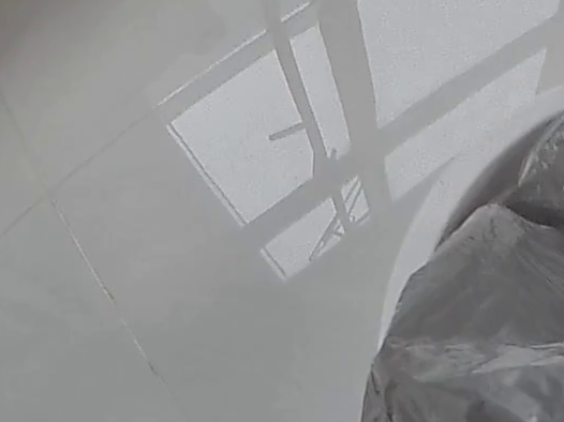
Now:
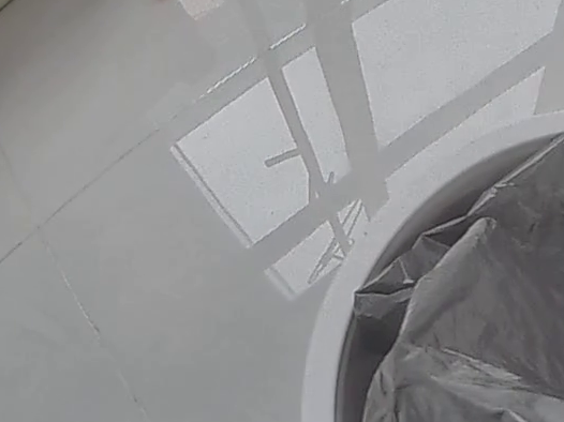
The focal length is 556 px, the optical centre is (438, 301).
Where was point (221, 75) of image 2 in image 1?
[234, 44]
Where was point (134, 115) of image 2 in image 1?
[144, 82]
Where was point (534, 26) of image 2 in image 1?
[552, 3]
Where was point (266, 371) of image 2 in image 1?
[280, 342]
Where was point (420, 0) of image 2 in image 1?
out of view
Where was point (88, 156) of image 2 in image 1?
[96, 124]
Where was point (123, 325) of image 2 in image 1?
[133, 295]
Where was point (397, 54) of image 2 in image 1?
[414, 26]
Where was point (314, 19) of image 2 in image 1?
out of view
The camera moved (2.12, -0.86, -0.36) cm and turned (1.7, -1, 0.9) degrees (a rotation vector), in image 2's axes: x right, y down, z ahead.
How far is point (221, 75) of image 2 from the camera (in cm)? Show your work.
Same point in image 1: (234, 44)
Lens distortion: too large to triangulate
Estimated depth: about 51.2 cm
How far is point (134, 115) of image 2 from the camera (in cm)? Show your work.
Same point in image 1: (144, 82)
Lens distortion: too large to triangulate
Estimated depth: about 50.0 cm
